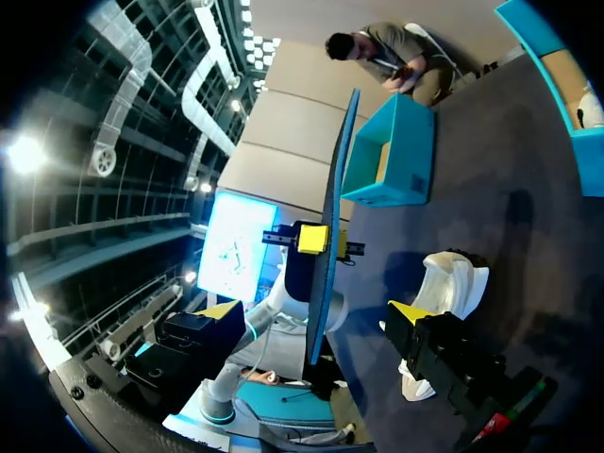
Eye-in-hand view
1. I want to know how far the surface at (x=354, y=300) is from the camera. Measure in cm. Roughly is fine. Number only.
73
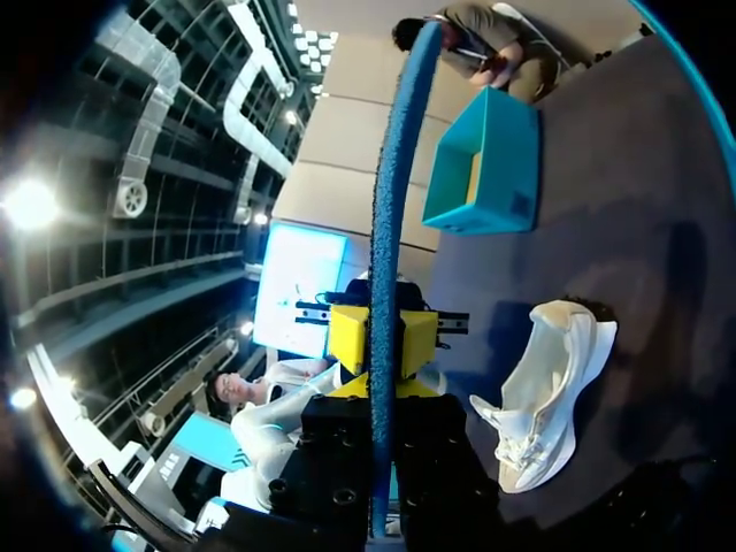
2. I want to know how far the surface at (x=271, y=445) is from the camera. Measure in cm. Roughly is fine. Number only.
39
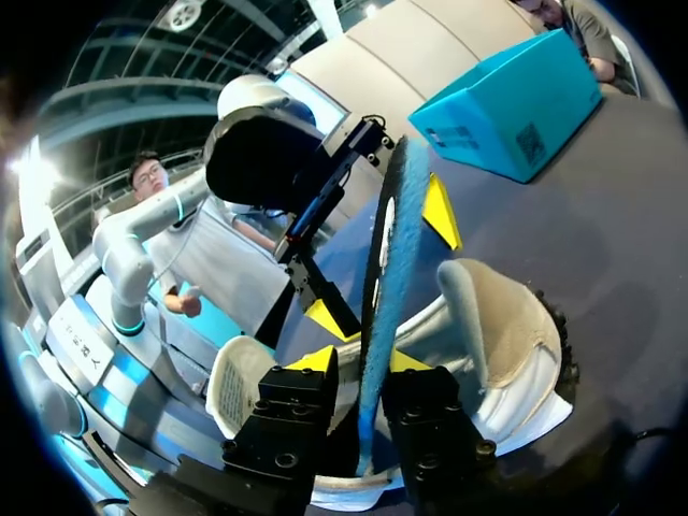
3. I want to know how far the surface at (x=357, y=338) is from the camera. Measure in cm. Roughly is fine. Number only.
15
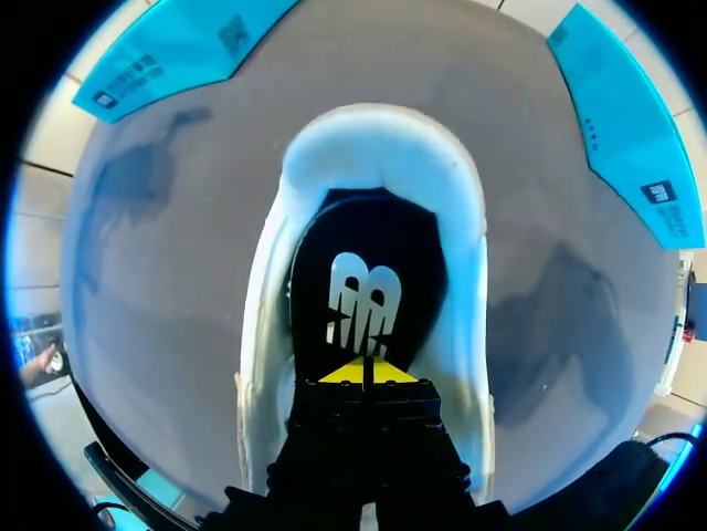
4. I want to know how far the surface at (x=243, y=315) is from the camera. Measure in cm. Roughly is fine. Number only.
15
